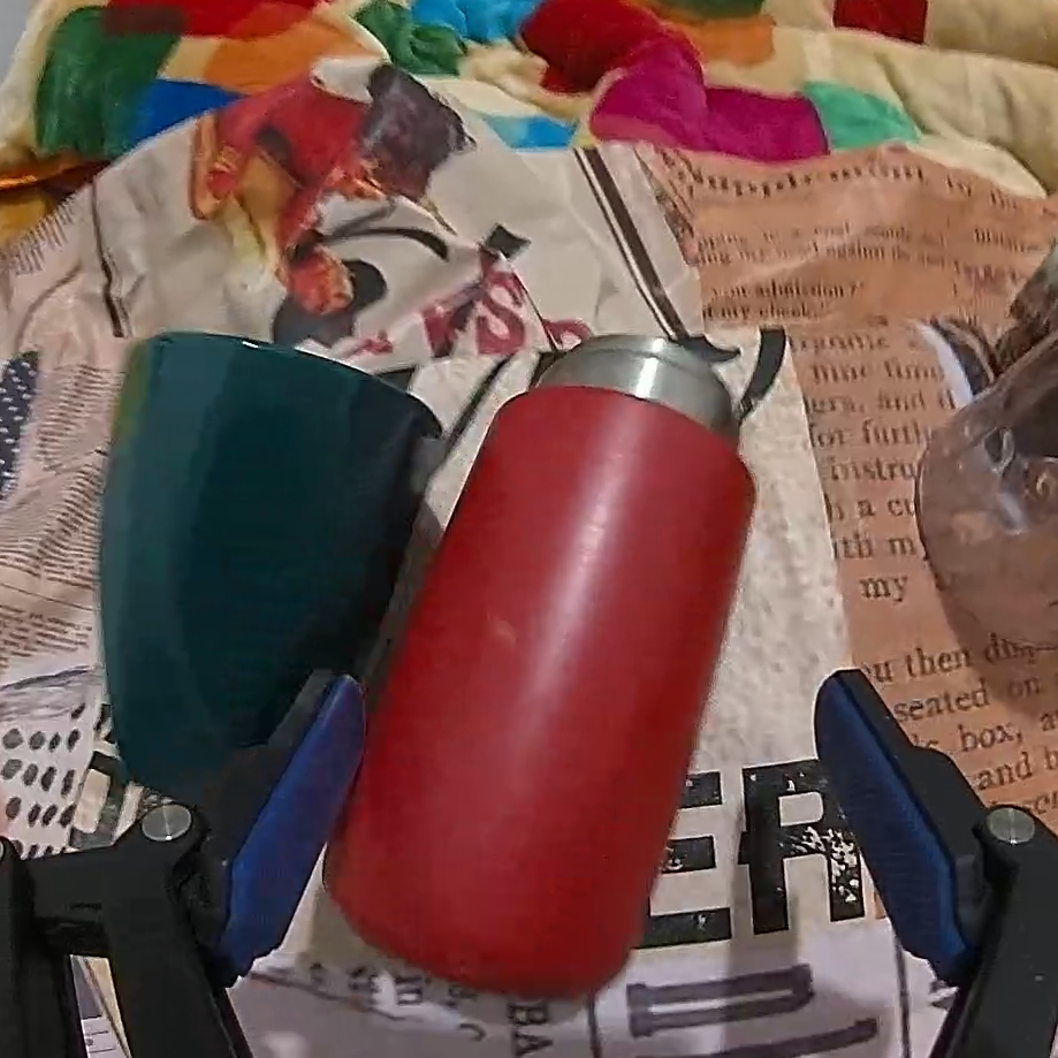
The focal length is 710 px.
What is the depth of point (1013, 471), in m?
0.144
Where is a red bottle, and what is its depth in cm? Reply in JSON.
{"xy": [496, 853], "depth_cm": 10.1}
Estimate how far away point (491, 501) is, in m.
0.124
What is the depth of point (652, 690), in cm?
11.8
